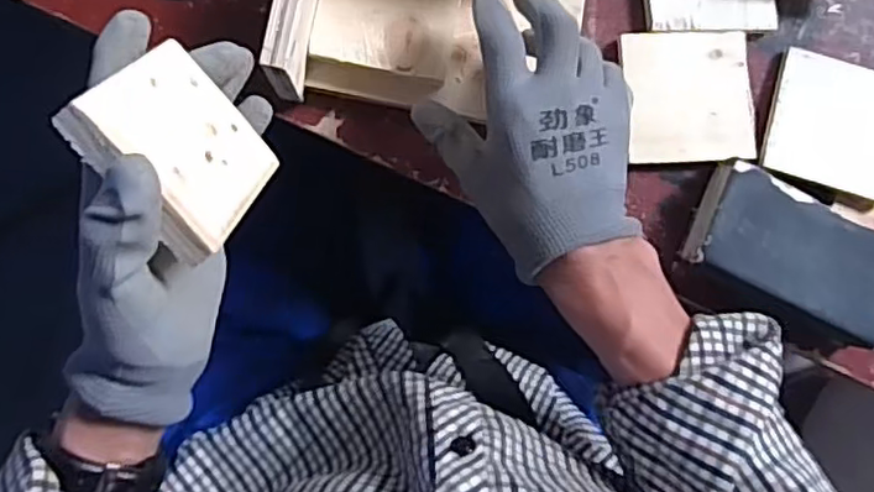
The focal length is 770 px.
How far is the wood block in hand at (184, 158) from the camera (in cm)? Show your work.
Endpoints: (89, 87), (224, 245)
Physical size ≈ 9.5 cm
Size in pixels = √((224 - 89)² + (245 - 87)²) = 208 px
Distance = focal length × physical size / size in pixels = 770 × 9.5 / 208 = 35.2 cm
